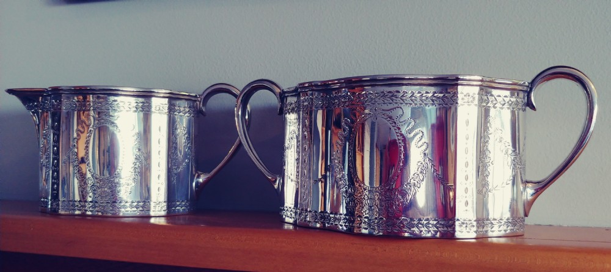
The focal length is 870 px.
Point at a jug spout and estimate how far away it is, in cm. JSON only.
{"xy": [30, 101], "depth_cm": 51.1}
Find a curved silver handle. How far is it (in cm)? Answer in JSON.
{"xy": [583, 138], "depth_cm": 41.8}
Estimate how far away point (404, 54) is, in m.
0.504
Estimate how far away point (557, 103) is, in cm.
47.4
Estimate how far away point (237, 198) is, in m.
0.544
